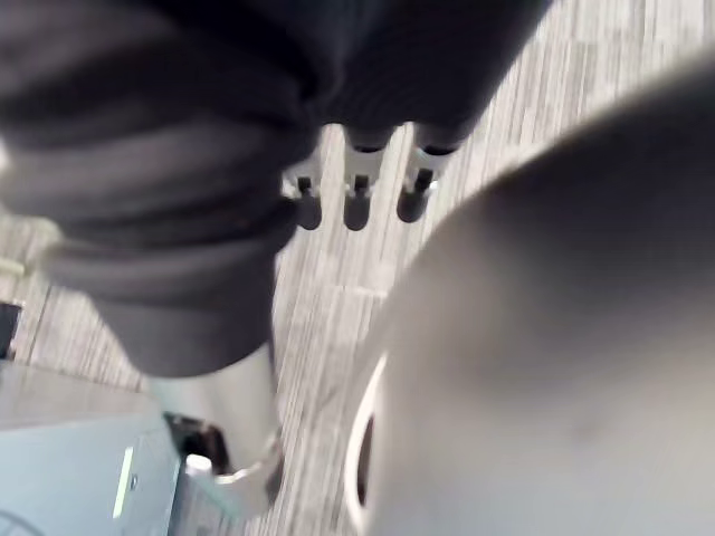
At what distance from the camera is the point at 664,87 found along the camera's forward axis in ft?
0.502

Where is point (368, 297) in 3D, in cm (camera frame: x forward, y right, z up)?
(57.7, 3.4, -2.8)

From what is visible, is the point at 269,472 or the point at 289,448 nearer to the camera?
the point at 269,472

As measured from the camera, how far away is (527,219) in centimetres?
10.8

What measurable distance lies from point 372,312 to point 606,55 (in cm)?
59.3

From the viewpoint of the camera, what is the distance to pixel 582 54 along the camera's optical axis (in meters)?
0.575

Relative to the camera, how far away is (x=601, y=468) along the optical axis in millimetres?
75

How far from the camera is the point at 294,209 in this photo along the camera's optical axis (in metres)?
0.062

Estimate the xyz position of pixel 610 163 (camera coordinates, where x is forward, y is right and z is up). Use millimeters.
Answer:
(103, 81, 37)

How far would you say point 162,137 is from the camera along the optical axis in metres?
0.042

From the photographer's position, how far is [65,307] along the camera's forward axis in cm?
75.5

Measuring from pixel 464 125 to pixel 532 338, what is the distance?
62 mm

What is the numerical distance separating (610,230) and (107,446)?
1.906 feet

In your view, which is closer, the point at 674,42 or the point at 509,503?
the point at 509,503

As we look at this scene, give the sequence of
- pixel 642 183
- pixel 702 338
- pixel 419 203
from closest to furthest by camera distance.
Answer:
1. pixel 702 338
2. pixel 642 183
3. pixel 419 203

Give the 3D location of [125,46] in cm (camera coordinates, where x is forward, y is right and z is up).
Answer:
(3.7, -2.5, 2.6)

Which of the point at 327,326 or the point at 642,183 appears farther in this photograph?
the point at 327,326

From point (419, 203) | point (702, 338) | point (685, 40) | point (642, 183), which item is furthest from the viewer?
point (685, 40)

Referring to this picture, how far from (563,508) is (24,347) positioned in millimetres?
1053

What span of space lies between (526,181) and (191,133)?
0.112 metres

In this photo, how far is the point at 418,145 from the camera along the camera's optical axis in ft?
0.400

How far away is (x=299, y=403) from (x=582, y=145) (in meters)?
0.542

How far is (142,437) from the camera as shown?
50.1 centimetres
